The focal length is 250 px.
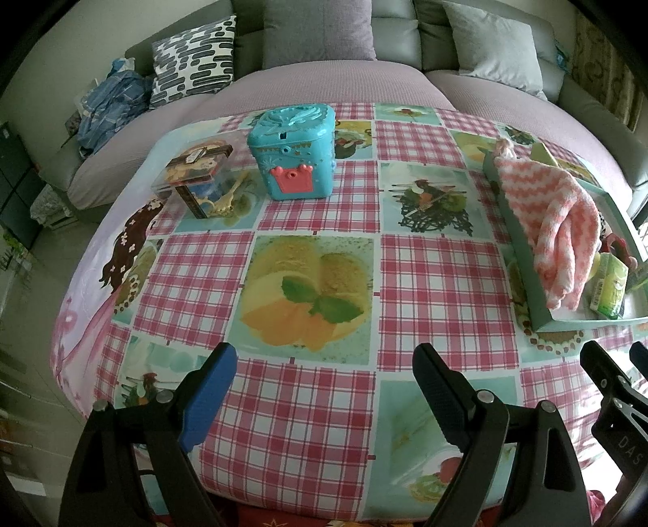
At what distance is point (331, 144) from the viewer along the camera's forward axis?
0.204 m

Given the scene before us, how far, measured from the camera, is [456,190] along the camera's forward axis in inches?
9.70

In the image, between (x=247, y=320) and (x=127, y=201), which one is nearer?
(x=247, y=320)

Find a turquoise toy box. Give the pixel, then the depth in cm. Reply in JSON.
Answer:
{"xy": [294, 150], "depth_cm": 19.8}

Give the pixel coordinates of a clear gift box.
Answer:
[199, 178]

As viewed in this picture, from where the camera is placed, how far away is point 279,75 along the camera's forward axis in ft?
1.896

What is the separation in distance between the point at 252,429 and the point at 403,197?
0.841ft

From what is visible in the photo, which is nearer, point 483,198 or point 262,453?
point 262,453

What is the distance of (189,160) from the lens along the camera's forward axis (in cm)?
23.6

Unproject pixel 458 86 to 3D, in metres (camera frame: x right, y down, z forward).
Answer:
(0.407, -0.578, 0.496)

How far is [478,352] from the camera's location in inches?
6.32

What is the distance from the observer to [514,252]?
19.8cm

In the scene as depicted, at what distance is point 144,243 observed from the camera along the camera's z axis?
26.6cm

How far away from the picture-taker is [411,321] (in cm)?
18.1

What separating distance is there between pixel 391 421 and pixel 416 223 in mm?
179

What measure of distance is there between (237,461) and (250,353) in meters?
0.087

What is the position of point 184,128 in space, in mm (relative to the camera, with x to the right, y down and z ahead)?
(-323, -351, 437)

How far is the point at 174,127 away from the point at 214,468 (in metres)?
0.829

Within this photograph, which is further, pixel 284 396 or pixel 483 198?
pixel 483 198
